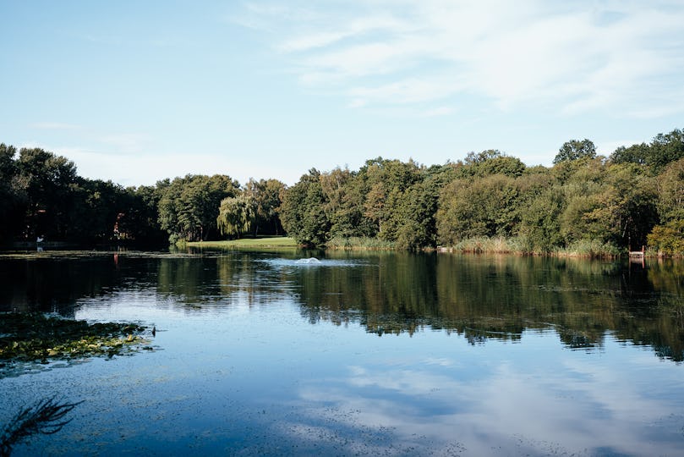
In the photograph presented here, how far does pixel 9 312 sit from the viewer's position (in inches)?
856

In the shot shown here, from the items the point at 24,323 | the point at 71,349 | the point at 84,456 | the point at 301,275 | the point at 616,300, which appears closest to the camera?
the point at 84,456

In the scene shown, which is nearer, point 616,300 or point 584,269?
point 616,300

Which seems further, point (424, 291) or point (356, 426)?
point (424, 291)

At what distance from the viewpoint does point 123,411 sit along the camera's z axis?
11500 millimetres

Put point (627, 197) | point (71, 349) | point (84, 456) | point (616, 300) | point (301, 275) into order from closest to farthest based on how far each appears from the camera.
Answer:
point (84, 456) < point (71, 349) < point (616, 300) < point (301, 275) < point (627, 197)

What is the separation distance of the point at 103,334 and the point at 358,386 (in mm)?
9293

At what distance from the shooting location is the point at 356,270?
1892 inches

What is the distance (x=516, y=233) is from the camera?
3140 inches

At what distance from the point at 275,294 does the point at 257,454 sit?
21341 mm

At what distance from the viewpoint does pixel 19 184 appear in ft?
259

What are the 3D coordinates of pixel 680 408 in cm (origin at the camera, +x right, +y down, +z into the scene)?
(726, 386, 1218)

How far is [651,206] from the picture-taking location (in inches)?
2584

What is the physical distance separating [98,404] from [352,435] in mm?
5543

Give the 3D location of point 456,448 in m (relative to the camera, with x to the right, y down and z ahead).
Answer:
(1.98, 3.83, 9.86)

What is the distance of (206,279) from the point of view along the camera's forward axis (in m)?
39.3

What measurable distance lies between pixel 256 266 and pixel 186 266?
6437mm

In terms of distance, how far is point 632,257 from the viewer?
6253 centimetres

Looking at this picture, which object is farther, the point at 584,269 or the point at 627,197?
the point at 627,197

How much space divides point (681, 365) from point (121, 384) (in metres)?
14.8

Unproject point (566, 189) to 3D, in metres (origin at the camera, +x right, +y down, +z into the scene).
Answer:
(28.53, -4.99, 71.94)

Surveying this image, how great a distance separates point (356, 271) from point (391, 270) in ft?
11.0

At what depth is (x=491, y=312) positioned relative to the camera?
2475cm
